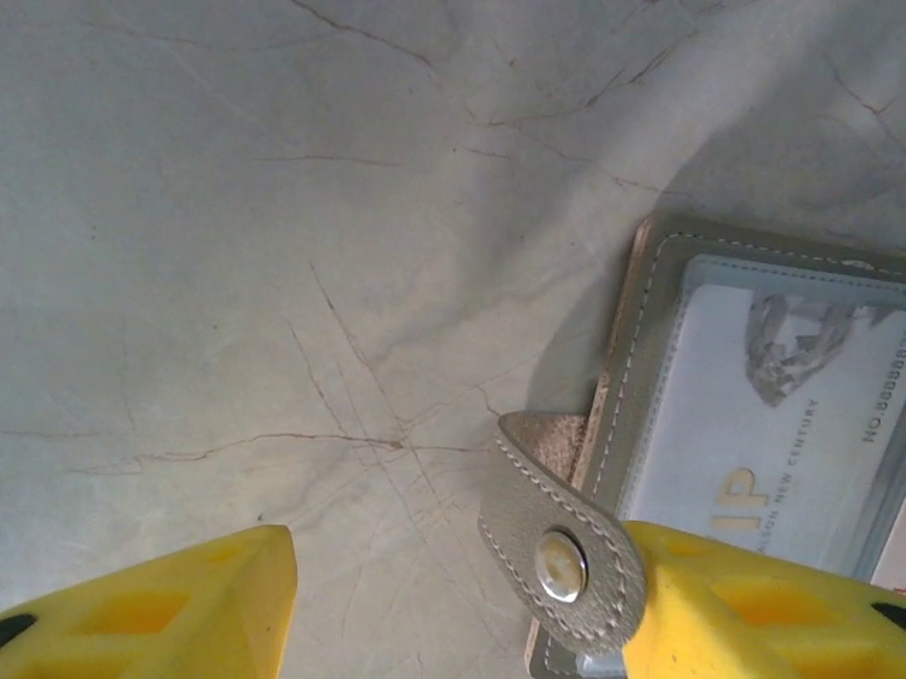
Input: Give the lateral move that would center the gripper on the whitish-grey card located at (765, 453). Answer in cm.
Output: 6.4 centimetres to the right, more or less.
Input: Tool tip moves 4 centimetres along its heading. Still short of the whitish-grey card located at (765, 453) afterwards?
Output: No.
